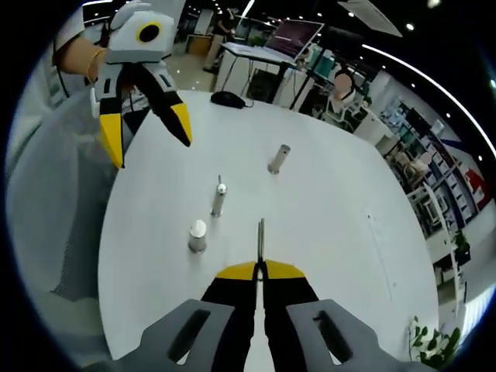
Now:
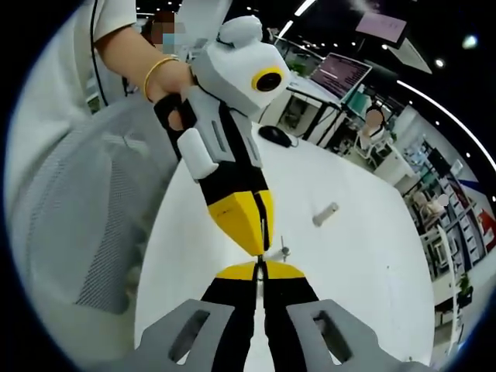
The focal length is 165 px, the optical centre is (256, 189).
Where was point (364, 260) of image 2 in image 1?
[338, 208]
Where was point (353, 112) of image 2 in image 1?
[321, 78]
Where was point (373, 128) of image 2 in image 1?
[344, 91]
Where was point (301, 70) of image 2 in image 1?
[264, 43]
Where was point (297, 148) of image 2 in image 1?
[253, 108]
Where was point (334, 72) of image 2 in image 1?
[288, 36]
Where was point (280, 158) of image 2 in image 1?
[235, 121]
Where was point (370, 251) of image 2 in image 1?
[344, 200]
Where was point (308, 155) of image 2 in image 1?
[264, 114]
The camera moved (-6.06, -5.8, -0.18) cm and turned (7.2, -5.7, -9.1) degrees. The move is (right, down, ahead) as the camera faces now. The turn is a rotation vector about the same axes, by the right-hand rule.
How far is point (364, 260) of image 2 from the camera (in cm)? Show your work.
In image 1: (338, 208)
Lens distortion: too large to triangulate
Depth by eye ≈ 32.0 cm
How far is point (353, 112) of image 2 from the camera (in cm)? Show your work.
In image 1: (321, 78)
Lens distortion: too large to triangulate
Depth by eye ≈ 148.5 cm
